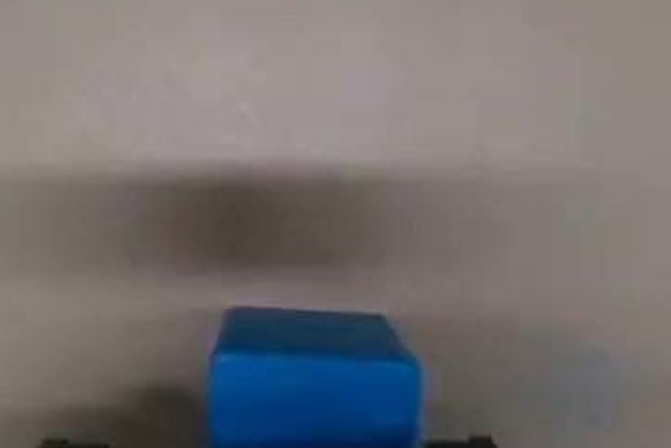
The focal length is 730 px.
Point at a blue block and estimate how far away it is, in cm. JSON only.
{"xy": [313, 398], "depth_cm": 16.1}
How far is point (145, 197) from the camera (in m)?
0.205
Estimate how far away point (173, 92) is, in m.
0.203
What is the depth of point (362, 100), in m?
0.206
